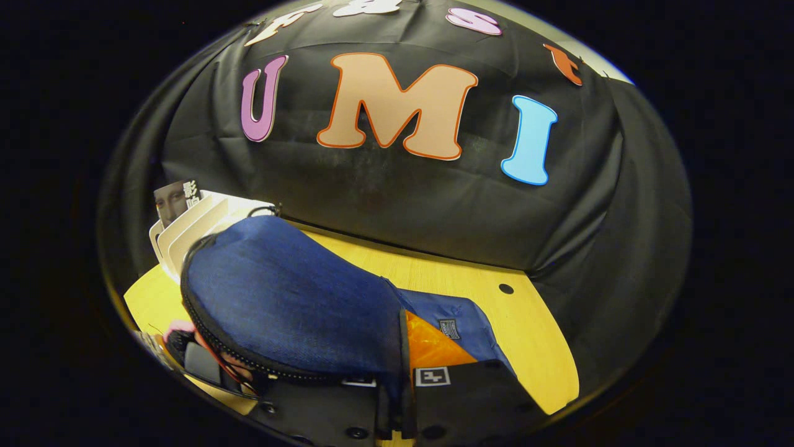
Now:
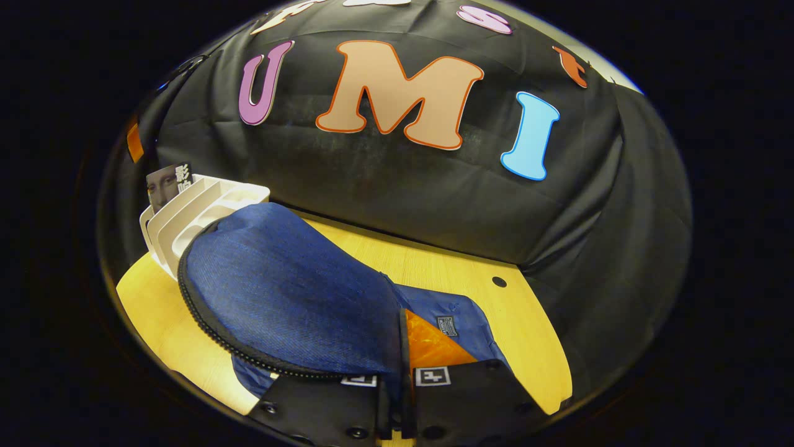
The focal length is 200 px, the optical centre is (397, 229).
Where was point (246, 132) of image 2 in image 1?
[251, 148]
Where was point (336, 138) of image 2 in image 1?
[338, 153]
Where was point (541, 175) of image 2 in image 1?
[542, 179]
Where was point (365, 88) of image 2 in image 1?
[362, 102]
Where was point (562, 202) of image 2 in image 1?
[566, 205]
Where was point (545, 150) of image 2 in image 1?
[545, 154]
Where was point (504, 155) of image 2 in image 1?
[504, 162]
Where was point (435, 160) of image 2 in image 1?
[435, 171]
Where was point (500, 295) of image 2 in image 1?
[507, 301]
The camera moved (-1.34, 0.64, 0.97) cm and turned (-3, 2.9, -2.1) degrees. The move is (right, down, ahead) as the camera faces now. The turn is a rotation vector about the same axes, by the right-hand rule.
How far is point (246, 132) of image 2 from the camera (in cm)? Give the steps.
In image 1: (251, 148)
Lens distortion: too large to triangulate
Depth ≈ 39.8 cm
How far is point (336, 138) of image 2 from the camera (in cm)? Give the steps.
In image 1: (338, 153)
Lens distortion: too large to triangulate
Depth ≈ 41.7 cm
